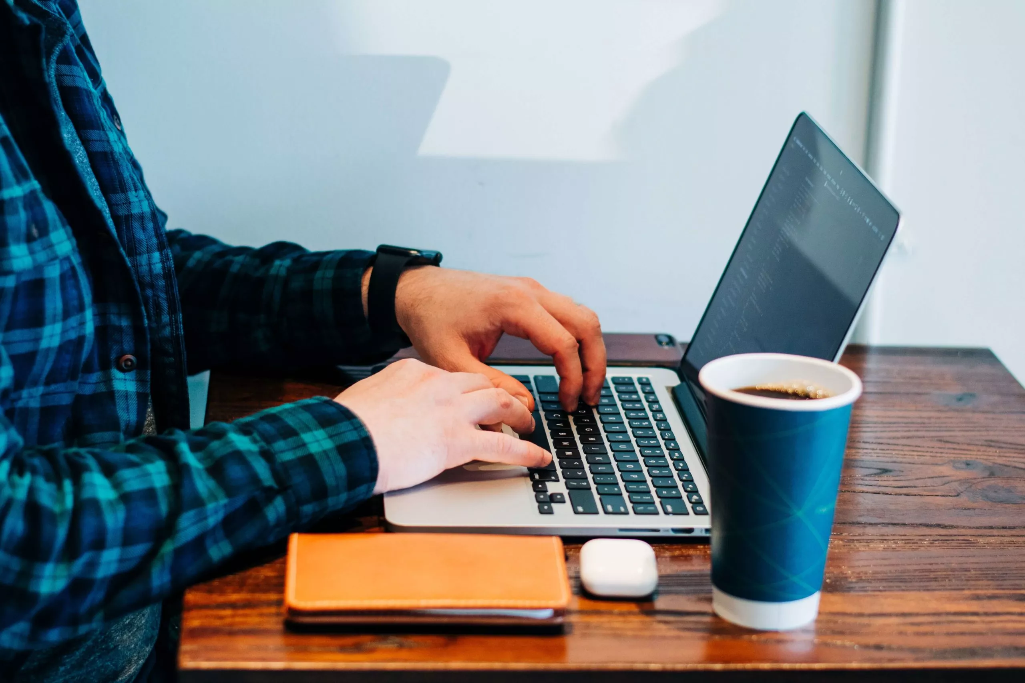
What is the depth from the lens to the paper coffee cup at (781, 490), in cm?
121.2
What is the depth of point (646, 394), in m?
1.405
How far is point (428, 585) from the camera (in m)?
1.230
